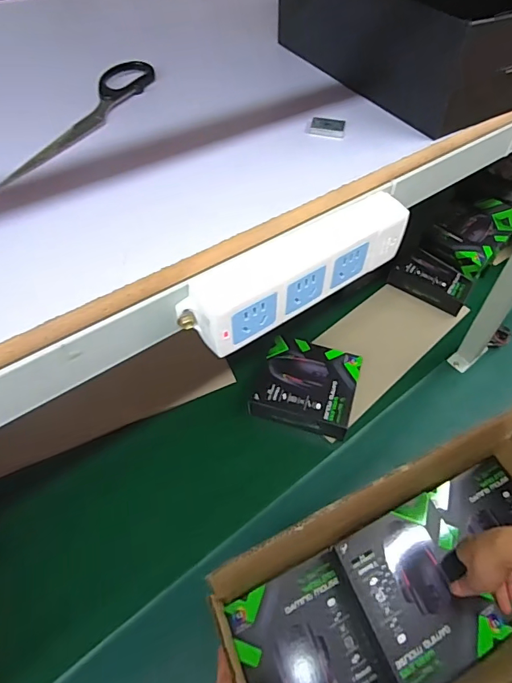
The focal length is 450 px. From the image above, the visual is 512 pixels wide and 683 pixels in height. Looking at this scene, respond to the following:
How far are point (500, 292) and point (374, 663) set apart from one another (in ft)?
1.962

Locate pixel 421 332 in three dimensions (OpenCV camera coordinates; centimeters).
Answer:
(39.1, -2.5, 101.7)

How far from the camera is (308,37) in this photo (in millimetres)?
404

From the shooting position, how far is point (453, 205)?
102.5 centimetres

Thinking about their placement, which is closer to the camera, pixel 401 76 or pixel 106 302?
pixel 106 302

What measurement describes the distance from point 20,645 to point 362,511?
0.623 metres

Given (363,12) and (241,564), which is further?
(241,564)

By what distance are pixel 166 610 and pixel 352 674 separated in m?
0.267

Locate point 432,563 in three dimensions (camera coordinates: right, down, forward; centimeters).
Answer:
(24.0, 29.2, 61.8)

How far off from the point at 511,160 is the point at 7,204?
1.383 m

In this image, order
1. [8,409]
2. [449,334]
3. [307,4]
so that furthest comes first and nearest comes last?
[449,334], [8,409], [307,4]

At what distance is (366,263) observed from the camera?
0.328 metres

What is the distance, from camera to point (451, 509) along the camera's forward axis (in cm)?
70.2

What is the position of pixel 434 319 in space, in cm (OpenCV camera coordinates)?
(42.2, -5.6, 100.9)

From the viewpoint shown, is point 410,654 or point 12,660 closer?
point 410,654

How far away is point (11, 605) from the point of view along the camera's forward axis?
2.783ft

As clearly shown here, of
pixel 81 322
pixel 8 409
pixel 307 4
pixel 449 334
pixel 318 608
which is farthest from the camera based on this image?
pixel 449 334

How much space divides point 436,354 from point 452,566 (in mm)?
443

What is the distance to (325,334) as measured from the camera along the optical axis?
1053 millimetres

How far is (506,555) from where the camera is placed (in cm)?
49.6

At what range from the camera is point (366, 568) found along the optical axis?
2.030 feet

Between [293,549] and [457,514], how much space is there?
0.996ft

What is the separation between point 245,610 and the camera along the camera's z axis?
2.125 feet
